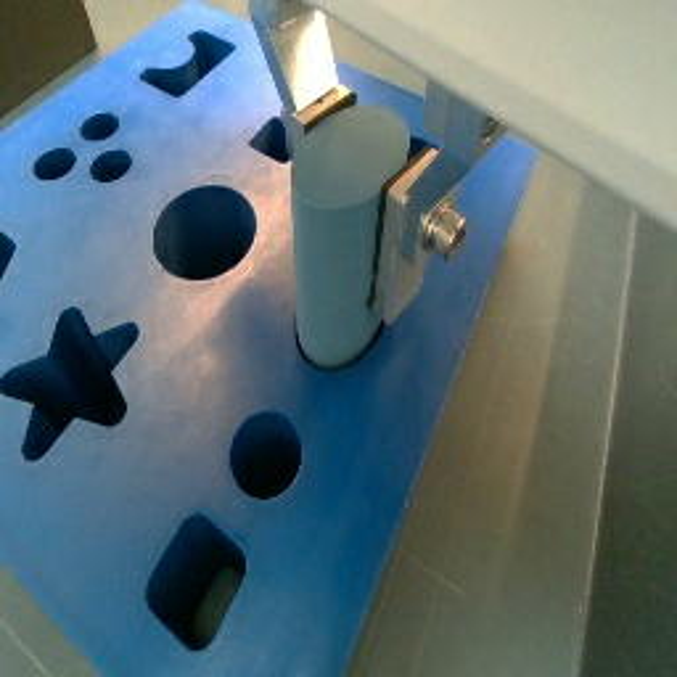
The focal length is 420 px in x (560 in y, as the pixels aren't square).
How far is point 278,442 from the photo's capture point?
149 millimetres

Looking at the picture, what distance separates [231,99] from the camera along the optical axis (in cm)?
21.7

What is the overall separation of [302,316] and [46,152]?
15.0 cm

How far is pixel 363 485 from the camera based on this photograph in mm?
128

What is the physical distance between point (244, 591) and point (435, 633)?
81 millimetres

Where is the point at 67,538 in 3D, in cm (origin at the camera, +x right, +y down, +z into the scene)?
(-7.6, 4.3, 11.8)

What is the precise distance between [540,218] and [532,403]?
10.4cm

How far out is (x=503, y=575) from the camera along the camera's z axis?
0.165 m

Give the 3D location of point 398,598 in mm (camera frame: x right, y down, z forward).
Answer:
(26, 75, 159)

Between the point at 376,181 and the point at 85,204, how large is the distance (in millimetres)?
137

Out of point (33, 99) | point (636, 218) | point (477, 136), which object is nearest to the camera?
point (477, 136)

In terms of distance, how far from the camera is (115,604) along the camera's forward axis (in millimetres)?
111

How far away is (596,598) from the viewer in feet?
0.523

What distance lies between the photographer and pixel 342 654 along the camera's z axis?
10.7 centimetres

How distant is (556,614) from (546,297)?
0.408 feet

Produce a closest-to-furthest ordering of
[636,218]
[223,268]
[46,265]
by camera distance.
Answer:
1. [46,265]
2. [223,268]
3. [636,218]

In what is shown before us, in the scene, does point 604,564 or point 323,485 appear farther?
point 604,564

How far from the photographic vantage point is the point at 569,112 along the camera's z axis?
6.1cm

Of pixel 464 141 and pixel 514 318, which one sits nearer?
pixel 464 141

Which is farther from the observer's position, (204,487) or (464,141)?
(204,487)

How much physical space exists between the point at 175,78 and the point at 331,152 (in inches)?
6.30

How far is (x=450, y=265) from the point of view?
170 mm

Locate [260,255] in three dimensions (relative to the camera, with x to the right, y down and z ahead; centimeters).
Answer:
(-2.8, -2.6, 16.9)
